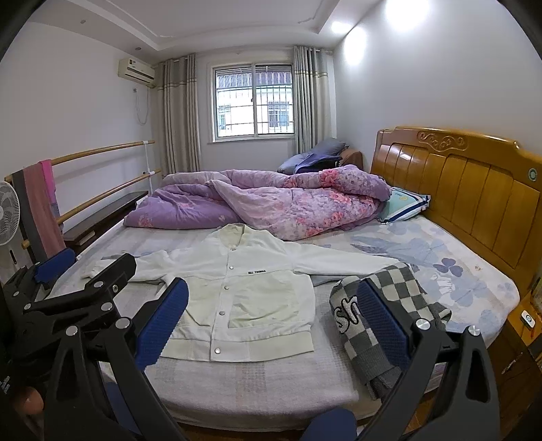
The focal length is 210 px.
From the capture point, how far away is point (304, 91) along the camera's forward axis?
2743 millimetres

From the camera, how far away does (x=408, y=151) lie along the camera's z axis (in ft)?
3.987

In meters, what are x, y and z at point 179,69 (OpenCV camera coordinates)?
(-1.441, -2.374, 2.420)

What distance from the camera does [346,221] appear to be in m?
0.969

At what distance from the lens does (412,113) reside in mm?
1174

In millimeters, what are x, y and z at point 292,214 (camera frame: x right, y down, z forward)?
(103, -27, 983)

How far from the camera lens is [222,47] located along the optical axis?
2.330 meters

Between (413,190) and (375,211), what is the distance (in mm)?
406

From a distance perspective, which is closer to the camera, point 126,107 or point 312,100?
point 126,107

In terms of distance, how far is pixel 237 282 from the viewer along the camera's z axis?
2.137ft

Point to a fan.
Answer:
[7, 217]

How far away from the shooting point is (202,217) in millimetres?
1060

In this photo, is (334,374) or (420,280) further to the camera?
(420,280)

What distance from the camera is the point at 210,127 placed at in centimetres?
299.6

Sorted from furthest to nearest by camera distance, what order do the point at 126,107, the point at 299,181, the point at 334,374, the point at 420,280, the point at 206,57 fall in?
the point at 206,57 → the point at 126,107 → the point at 299,181 → the point at 420,280 → the point at 334,374

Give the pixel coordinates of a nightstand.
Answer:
[524, 333]

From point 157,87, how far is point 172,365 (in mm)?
3667

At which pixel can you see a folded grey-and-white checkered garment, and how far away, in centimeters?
(409,293), 43.8 centimeters

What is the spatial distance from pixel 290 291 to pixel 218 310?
223mm

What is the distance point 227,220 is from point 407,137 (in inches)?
54.31
